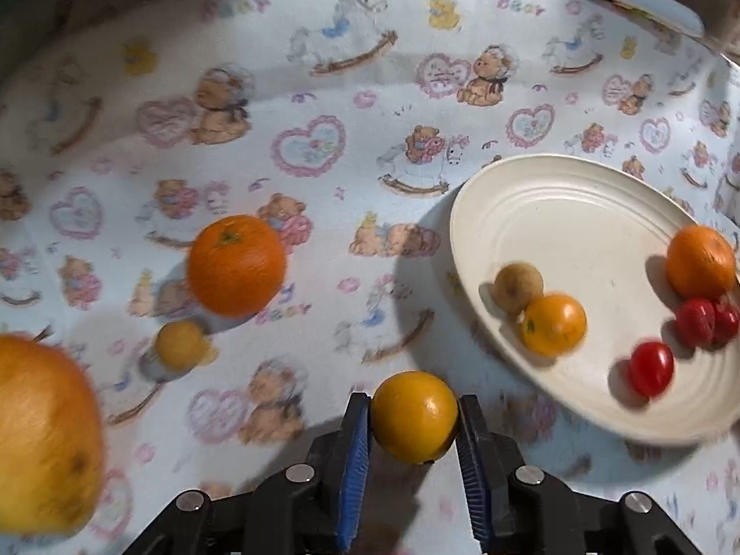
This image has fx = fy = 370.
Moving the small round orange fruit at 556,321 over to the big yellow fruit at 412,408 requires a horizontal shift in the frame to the left.
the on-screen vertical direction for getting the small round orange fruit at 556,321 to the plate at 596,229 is up
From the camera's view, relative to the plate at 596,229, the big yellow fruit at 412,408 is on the left.
